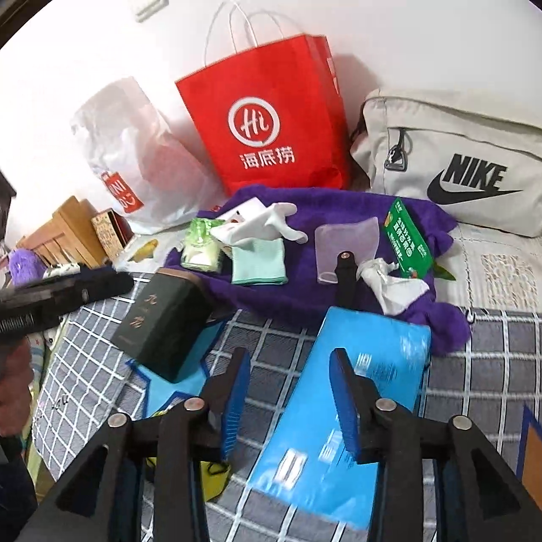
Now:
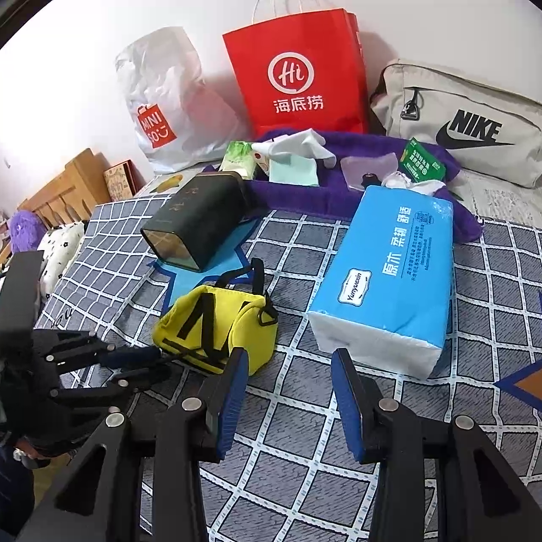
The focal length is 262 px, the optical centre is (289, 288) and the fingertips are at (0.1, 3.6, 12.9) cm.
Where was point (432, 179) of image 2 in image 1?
[414, 277]
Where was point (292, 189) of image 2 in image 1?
[251, 295]
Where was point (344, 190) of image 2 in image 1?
[308, 299]
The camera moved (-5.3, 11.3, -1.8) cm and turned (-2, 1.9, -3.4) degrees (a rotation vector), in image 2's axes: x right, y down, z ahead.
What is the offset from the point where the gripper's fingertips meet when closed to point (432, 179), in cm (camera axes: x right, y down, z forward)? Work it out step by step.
In image 1: (414, 277)
Lens distortion: too large to triangulate
Depth by eye ≈ 24.6 cm
Right of the camera ≈ 16.1 cm
Down from the camera ≈ -12.3 cm
Offset = (right, down, depth) - fingertips = (16.1, -12.3, 24.6) - (0.1, 3.6, 12.9) = (16.0, -15.9, 11.7) cm
If I closed now, would that point be between the fingertips? no
